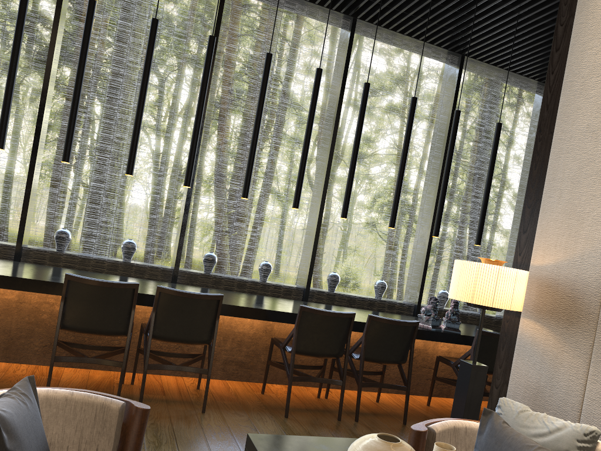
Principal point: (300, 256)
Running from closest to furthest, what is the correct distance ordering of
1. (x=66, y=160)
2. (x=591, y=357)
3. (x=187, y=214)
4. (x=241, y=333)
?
(x=591, y=357) → (x=66, y=160) → (x=241, y=333) → (x=187, y=214)

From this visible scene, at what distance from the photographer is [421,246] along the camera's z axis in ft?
21.3

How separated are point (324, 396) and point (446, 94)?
411cm

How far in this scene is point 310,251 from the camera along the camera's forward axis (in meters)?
6.01

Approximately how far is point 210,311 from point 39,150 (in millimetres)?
2773

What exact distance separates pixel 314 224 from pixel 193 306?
2.70m

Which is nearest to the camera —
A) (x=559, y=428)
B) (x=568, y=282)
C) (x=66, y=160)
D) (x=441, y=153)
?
(x=559, y=428)

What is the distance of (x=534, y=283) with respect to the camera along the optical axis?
9.19ft

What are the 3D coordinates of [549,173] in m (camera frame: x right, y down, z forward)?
(1.35, -0.45, 2.82)

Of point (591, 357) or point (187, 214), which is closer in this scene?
point (591, 357)

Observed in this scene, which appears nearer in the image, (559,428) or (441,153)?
(559,428)

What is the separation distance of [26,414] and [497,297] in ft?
6.82

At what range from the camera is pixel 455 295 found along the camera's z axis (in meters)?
2.69

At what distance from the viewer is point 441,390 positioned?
17.2 ft

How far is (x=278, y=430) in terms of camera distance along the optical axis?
3.52m

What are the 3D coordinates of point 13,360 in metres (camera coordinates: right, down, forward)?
(-2.18, 0.80, 3.95)

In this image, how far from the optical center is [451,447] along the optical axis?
1409 mm

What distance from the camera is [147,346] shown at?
11.5ft

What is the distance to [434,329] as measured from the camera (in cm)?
482

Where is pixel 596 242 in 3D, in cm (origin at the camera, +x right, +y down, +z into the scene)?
(141, -6, 248)

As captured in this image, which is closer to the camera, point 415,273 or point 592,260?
point 592,260

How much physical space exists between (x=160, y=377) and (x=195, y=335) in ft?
2.74

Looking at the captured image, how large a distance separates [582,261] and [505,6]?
3773mm
